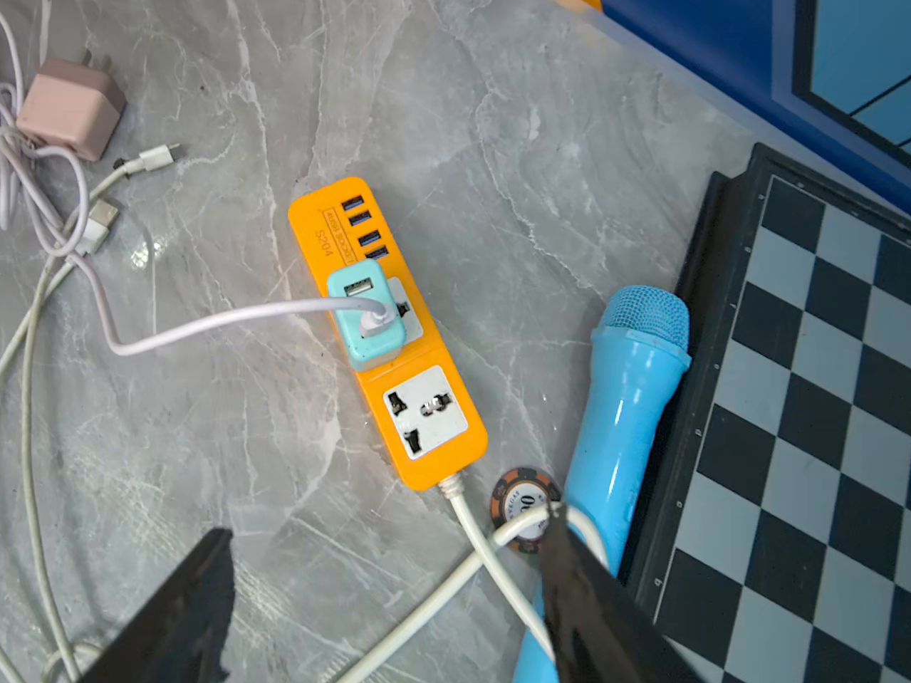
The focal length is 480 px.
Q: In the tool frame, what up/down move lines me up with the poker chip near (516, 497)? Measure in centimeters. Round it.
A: 13 cm down.
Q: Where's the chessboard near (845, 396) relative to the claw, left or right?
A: Right.
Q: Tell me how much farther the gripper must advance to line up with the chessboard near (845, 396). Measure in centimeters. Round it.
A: ~15 cm.
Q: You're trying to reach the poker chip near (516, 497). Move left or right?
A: Right.
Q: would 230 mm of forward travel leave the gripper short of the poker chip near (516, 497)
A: No.
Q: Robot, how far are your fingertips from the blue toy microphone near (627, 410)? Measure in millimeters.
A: ~196 mm.
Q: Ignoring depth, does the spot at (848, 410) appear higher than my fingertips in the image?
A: Yes.
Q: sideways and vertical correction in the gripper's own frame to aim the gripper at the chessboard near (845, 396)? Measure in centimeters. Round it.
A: 25 cm to the right, 8 cm down.
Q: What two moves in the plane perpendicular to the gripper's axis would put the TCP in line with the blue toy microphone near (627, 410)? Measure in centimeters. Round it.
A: 12 cm to the right, 8 cm down.
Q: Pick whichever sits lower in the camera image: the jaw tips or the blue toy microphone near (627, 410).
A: The jaw tips.
